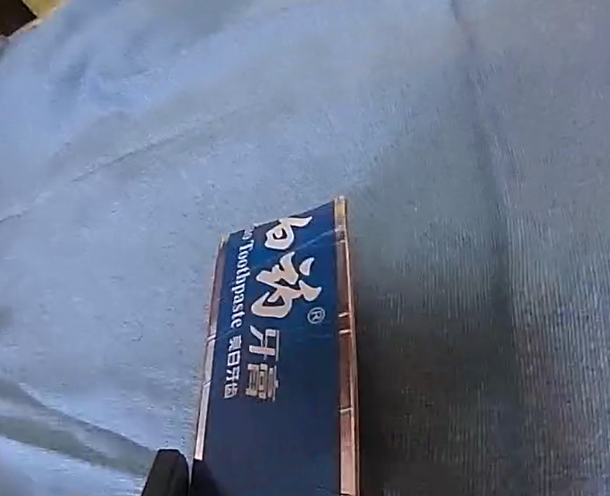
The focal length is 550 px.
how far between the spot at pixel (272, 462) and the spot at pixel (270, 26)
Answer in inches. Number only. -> 14.1
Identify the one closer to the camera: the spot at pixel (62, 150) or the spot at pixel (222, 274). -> spot at pixel (222, 274)
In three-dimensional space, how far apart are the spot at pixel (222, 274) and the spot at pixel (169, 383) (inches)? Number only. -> 3.0
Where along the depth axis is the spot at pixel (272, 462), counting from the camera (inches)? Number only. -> 4.1
